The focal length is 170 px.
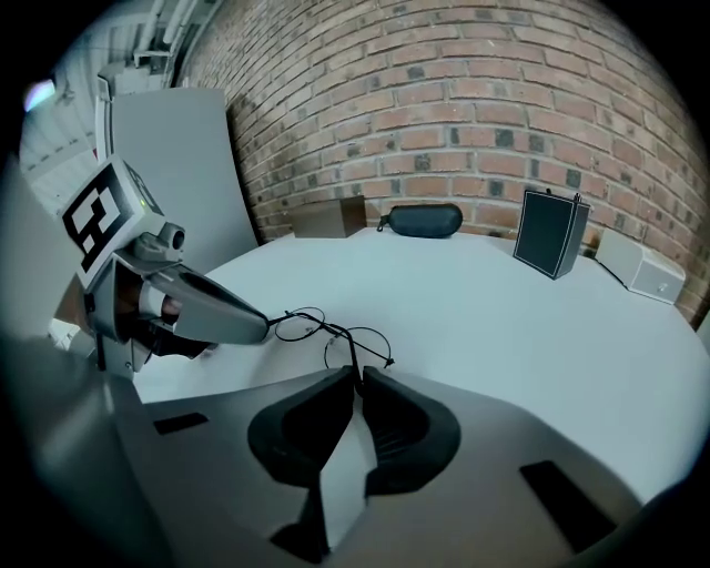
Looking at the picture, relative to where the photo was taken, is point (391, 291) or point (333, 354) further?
point (391, 291)

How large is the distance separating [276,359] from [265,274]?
0.220 metres

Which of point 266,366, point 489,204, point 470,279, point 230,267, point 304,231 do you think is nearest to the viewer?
point 266,366

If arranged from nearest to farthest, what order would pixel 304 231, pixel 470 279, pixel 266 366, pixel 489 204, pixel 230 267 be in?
pixel 266 366, pixel 470 279, pixel 489 204, pixel 230 267, pixel 304 231

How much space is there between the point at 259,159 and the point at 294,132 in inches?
9.72

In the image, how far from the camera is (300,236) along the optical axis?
0.502m

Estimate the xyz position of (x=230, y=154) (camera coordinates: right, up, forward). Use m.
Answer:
(-0.564, 0.569, 0.517)

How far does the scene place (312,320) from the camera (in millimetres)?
187

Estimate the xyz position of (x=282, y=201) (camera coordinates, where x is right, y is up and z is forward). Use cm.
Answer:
(-32.2, 35.0, 62.9)

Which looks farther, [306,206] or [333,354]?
[306,206]

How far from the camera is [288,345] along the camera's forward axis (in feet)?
0.524

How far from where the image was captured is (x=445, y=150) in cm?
30.1

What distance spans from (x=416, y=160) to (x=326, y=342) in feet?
1.451

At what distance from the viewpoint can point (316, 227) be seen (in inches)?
17.71

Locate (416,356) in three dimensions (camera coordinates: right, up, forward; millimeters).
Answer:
(49, -61, 131)

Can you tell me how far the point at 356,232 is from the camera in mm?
462

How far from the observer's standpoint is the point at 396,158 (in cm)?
36.3

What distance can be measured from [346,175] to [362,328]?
18.47 inches

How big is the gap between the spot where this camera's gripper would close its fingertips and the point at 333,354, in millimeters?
44

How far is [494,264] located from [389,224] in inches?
9.32

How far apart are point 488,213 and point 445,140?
0.656 ft

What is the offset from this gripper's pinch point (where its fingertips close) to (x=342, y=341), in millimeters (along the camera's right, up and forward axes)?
(-9, -2, 51)

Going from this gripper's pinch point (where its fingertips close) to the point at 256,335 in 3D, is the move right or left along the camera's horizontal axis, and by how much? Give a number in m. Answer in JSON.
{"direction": "left", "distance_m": 0.082}

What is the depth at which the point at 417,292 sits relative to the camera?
7.98 inches

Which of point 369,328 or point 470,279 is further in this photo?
point 470,279

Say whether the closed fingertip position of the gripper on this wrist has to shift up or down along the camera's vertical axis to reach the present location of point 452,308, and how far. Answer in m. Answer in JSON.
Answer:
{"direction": "up", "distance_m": 0.026}

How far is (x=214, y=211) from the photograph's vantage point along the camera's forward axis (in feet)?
1.764
